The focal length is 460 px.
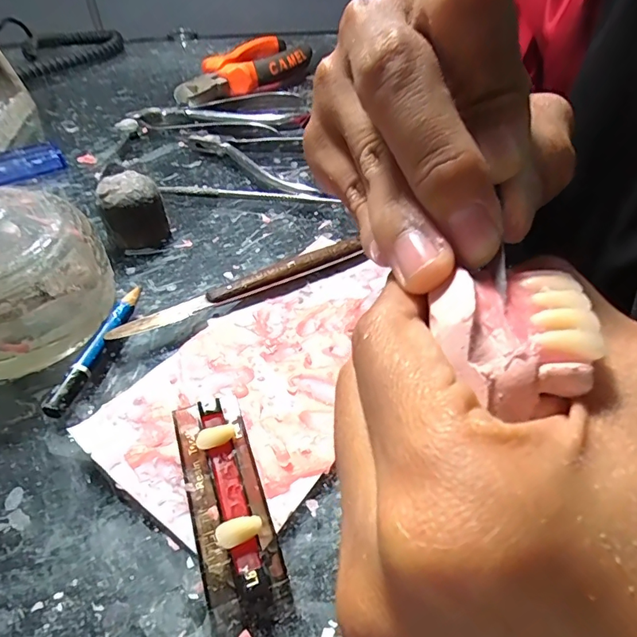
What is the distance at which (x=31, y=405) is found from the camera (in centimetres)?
16.6

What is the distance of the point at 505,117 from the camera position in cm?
10.0

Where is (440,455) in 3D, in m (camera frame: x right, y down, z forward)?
(0.016, 0.018, 0.060)

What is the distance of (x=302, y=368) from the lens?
0.175 metres

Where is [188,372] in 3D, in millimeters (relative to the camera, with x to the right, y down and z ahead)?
(-49, 21, 173)

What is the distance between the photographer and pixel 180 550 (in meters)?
0.131

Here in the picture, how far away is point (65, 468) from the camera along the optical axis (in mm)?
150

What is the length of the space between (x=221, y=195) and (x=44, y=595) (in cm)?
20.1

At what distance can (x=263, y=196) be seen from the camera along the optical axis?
0.842 feet

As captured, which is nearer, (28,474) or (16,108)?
(28,474)

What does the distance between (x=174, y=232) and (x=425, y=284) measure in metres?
0.183

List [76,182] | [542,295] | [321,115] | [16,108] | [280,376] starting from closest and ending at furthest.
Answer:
[542,295] → [321,115] → [280,376] → [76,182] → [16,108]

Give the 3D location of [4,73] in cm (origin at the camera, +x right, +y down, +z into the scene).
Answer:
(-24.0, -18.7, 35.0)

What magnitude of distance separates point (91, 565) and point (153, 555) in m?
0.017

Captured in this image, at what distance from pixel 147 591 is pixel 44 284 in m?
0.104

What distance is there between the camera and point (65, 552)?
0.431ft

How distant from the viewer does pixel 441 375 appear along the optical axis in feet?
0.241

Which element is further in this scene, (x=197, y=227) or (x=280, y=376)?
(x=197, y=227)

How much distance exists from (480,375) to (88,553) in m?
0.122

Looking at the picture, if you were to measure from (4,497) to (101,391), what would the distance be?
0.044 meters

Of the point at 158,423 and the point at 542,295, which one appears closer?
the point at 542,295

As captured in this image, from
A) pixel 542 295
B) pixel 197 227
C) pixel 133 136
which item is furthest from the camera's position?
pixel 133 136

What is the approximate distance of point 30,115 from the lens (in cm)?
35.2
